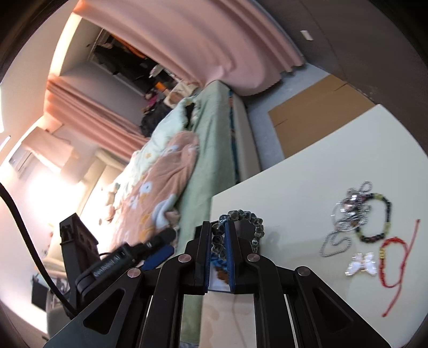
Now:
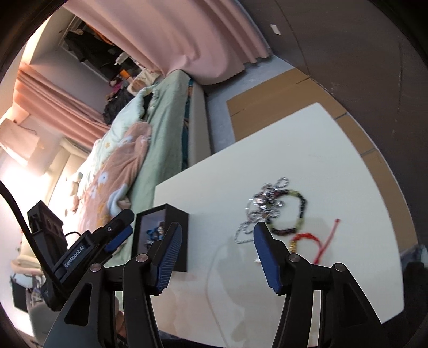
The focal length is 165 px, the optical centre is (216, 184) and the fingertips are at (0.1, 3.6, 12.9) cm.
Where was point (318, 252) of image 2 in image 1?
[404, 255]
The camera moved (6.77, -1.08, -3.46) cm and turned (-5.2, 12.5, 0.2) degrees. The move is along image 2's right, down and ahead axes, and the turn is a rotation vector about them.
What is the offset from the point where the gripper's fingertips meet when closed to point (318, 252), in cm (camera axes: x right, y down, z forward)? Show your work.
In image 1: (404, 255)
Lens distortion: too large to triangulate
Depth ≈ 15.7 cm
Right of the camera ≈ 12.1 cm
Down from the camera ≈ 8.0 cm
Offset = (right, down, depth) - fingertips = (12.1, 8.0, 15.7) - (0.1, 3.6, 12.9) = (12.0, 4.4, 2.8) cm
If I closed now, would that point be between the fingertips? no
